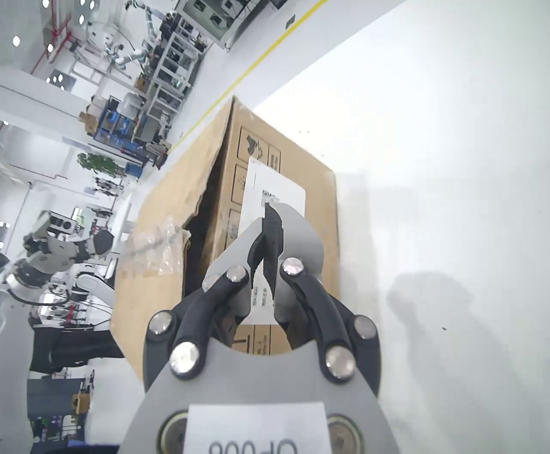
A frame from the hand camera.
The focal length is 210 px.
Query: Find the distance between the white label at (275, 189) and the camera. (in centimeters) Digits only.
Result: 18.8
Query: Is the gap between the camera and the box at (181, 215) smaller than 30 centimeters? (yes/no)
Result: Yes.
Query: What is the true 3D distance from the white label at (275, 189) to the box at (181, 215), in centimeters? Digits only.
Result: 8.2
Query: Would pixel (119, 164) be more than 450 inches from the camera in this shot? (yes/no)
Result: No.
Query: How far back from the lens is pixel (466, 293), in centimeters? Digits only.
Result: 14.6
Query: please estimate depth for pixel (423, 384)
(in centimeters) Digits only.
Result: 15.0
